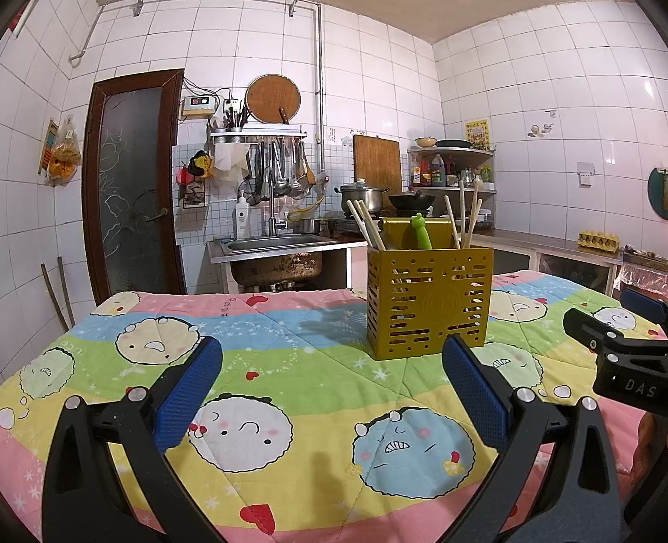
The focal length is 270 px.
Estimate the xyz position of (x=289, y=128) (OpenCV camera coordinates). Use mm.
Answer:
(-279, -893, 1493)

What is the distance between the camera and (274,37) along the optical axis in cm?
130.6

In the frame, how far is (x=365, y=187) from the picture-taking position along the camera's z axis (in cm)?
143.6

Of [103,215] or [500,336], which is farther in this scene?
[103,215]

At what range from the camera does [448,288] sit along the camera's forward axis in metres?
0.29

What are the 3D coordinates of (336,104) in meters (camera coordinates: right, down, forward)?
(0.021, -1.188, 1.643)

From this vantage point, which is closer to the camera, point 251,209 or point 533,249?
point 533,249

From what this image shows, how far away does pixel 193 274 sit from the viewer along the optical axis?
4.773ft

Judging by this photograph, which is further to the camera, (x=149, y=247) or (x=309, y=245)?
(x=149, y=247)

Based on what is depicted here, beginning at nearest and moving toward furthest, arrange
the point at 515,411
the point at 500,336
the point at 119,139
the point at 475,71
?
the point at 515,411 < the point at 500,336 < the point at 119,139 < the point at 475,71

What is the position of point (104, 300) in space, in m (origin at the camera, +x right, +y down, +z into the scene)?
(-1.426, 0.197, 1.201)

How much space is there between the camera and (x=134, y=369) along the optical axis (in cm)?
23.9

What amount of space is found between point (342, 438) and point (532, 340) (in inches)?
11.51

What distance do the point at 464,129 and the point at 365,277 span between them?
5.863 ft

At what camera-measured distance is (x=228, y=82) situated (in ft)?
4.18

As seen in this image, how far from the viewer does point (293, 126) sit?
1.51 m

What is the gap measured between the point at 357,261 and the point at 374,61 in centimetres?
174.2

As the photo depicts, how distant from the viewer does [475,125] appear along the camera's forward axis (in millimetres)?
1877

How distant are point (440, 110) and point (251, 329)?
2676mm

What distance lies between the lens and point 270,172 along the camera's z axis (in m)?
1.47

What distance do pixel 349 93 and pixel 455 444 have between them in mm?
2096

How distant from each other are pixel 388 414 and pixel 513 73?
99.14 inches

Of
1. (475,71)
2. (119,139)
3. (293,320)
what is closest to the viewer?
(293,320)
